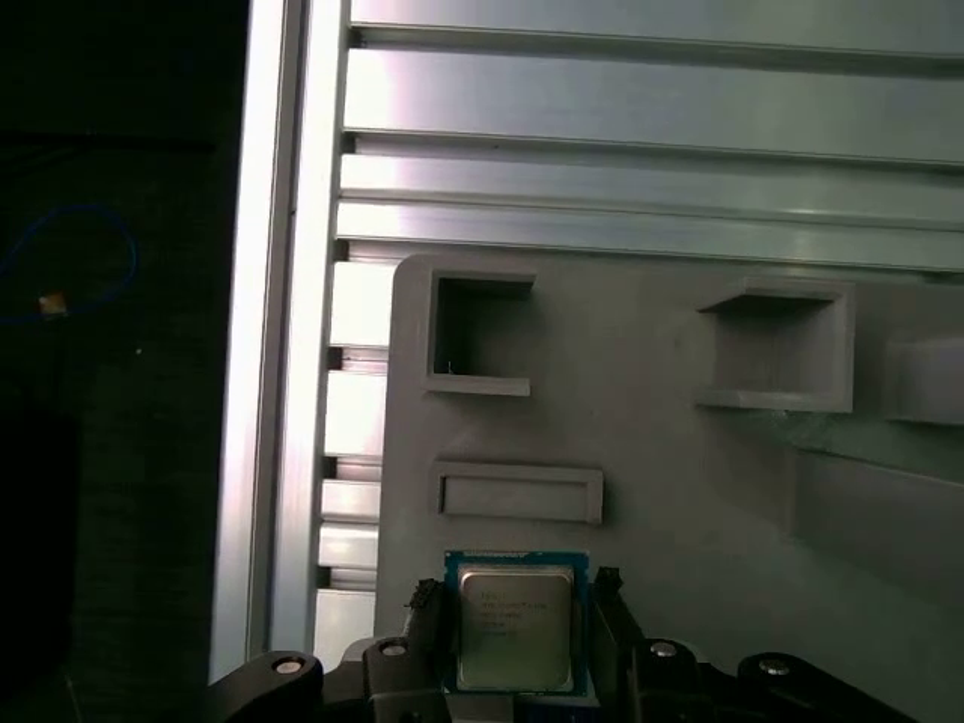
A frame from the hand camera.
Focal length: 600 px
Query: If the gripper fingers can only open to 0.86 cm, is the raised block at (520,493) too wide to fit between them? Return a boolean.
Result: true
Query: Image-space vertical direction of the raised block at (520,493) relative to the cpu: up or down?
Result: up
